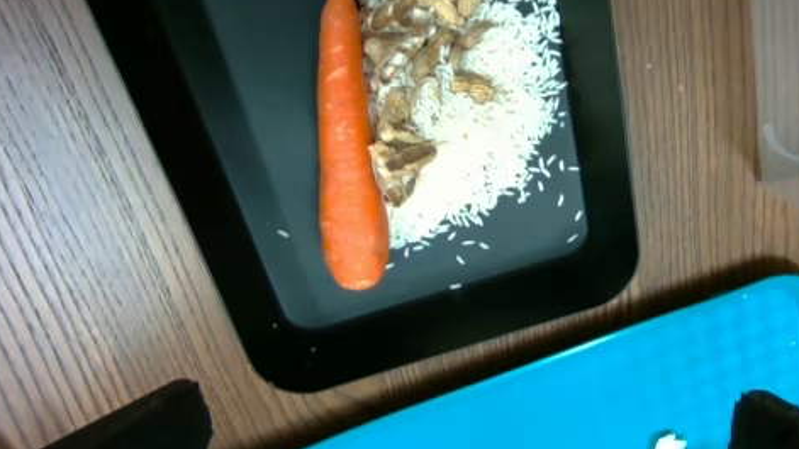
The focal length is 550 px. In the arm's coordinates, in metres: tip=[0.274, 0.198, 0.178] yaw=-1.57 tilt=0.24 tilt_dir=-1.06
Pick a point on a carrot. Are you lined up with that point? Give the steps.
Carrot: pixel (352, 200)
Going straight down, the gripper lands at: (393, 175)
Offset right in the image ≈ -0.019 m
Offset up in the image ≈ -0.011 m
Image right, in the arm's axes = (cos(yaw), sin(yaw)) = (cos(-1.57), sin(-1.57)) = (0.001, -1.000)
Image up, in the arm's axes = (-sin(yaw), cos(yaw)) = (1.000, 0.001)
Move = offset right × image right + offset up × image up = -0.019 × (0.001, -1.000) + (-0.011) × (1.000, 0.001) = (-0.011, 0.019) m
Target = tip + move = (0.274, 0.198) + (-0.011, 0.019) = (0.263, 0.217) m
Length of the move = √((-0.011)² + 0.019²) = 0.022 m
Lined up (within 0.02 m)? 0.022 ≥ 0.02, so no
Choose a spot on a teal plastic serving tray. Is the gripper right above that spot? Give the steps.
Teal plastic serving tray: pixel (528, 444)
Going straight down, the gripper lands at: (393, 175)
Offset right in the image ≈ 0.079 m
Offset up in the image ≈ -0.186 m
Image right, in the arm's axes = (cos(yaw), sin(yaw)) = (cos(-1.57), sin(-1.57)) = (0.001, -1.000)
Image up, in the arm's axes = (-sin(yaw), cos(yaw)) = (1.000, 0.001)
Move = offset right × image right + offset up × image up = 0.079 × (0.001, -1.000) + (-0.186) × (1.000, 0.001) = (-0.186, -0.079) m
Target = tip + move = (0.274, 0.198) + (-0.186, -0.079) = (0.088, 0.119) m
Length of the move = √((-0.186)² + (-0.079)²) = 0.202 m
Lined up (within 0.02 m)? 0.202 ≥ 0.02, so no
